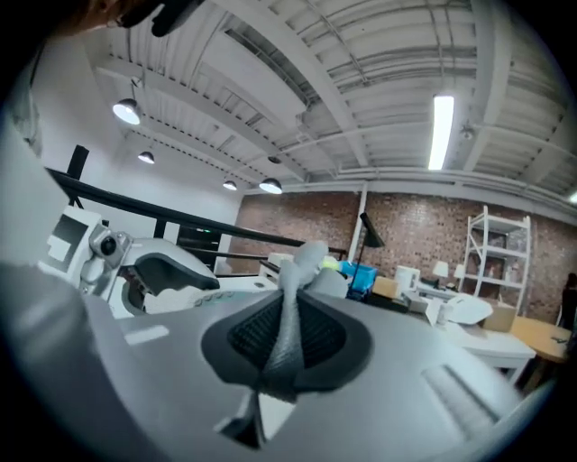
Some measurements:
### Which of point [379, 113] and point [196, 142] is at the greater distance from the camera?
[A] point [379, 113]
[B] point [196, 142]
[B]

### Which of point [212, 142] and point [387, 220] is at the greater distance from the camera?
[A] point [212, 142]
[B] point [387, 220]
[A]

### Which of point [269, 189] and point [398, 300] is at the greater distance from the camera?
[A] point [269, 189]
[B] point [398, 300]
[A]

### If I'm looking through this camera, how far away is point [173, 153]?
[A] 2.5 m
[B] 3.7 m
[B]

### I'd like to know the distance between point [269, 189] and point [379, 113].
[A] 2.6 m
[B] 4.9 m
[A]

### Calculate the distance from point [173, 153] to point [212, 142].
[A] 0.6 m
[B] 1.0 m
[C] 0.3 m
[D] 1.9 m
[D]

